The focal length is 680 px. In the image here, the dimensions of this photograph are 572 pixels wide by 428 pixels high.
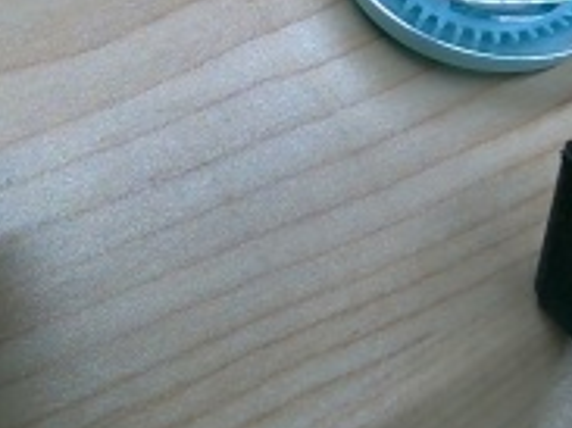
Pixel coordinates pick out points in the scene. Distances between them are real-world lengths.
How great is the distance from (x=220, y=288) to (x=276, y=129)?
28mm

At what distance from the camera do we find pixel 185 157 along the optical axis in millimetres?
103

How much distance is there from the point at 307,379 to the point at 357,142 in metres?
0.038

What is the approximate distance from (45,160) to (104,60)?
20 millimetres

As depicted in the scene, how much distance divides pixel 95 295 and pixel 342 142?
45mm

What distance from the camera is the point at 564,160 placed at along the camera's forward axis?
8.7 centimetres

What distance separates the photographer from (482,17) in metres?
0.111

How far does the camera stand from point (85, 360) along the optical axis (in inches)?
3.54

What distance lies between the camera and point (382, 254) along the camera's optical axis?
101mm

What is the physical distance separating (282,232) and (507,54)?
4.6cm

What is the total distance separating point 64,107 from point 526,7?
0.075 meters

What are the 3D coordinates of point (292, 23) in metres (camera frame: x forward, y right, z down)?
(0.116, 0.001, -0.033)

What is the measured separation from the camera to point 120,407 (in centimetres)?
8.8

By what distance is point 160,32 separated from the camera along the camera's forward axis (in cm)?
11.2

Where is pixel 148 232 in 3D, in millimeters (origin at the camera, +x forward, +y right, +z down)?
(98, -20, 3)

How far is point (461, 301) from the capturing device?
10.0 cm

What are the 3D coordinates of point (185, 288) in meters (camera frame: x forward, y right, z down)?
(0.095, -0.014, 0.011)

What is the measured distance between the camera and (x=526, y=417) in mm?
95
